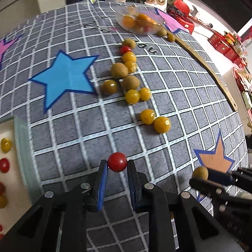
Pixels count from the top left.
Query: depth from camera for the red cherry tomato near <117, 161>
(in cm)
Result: ~11.1 centimetres
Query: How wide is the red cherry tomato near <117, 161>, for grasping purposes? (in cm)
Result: ~1.9 centimetres
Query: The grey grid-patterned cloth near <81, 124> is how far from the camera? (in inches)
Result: ~6.1 inches
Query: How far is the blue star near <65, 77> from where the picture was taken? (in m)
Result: ~0.166 metres
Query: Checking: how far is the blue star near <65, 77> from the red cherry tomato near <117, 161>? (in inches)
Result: ~6.0 inches
